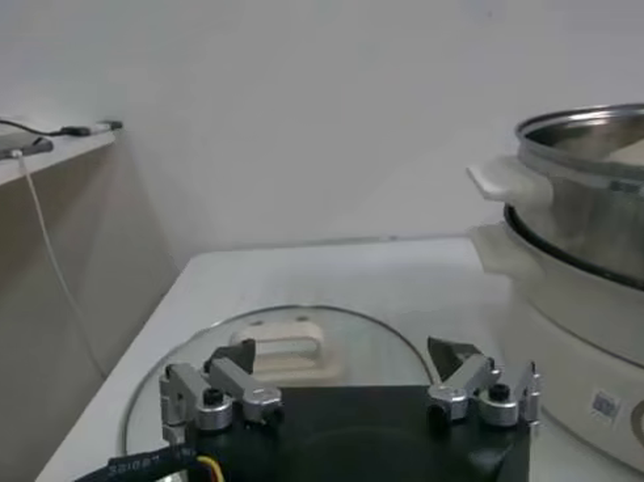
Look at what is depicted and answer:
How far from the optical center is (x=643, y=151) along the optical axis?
1.267ft

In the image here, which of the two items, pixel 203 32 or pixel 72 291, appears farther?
pixel 72 291

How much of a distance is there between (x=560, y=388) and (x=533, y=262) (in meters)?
0.099

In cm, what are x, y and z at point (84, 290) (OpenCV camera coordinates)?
(-43.1, 8.9, 77.4)

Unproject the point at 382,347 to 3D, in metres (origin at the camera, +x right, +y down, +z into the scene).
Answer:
(0.063, 0.112, 0.454)

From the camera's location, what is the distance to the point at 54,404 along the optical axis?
34.70 inches

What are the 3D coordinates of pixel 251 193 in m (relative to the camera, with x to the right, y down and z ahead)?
(-0.114, -0.076, 0.695)

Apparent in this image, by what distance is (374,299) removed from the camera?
549 millimetres

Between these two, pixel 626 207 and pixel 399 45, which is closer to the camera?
pixel 626 207

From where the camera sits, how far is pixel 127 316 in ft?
2.598

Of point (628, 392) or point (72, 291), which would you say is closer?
point (628, 392)

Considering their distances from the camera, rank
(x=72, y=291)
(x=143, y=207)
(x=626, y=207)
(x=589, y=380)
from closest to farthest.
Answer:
(x=626, y=207) < (x=589, y=380) < (x=143, y=207) < (x=72, y=291)

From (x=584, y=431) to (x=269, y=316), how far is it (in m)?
0.332

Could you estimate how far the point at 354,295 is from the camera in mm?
560

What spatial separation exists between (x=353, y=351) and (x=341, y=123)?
35.1 centimetres

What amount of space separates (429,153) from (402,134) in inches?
2.06

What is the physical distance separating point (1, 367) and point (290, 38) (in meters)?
0.840

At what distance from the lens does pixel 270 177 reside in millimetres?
684

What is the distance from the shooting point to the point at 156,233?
72.8 cm

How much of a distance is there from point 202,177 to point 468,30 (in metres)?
0.443

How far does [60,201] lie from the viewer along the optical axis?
0.713 meters

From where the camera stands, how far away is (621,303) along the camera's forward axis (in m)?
0.266

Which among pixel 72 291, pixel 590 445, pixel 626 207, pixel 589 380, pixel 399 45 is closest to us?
pixel 626 207
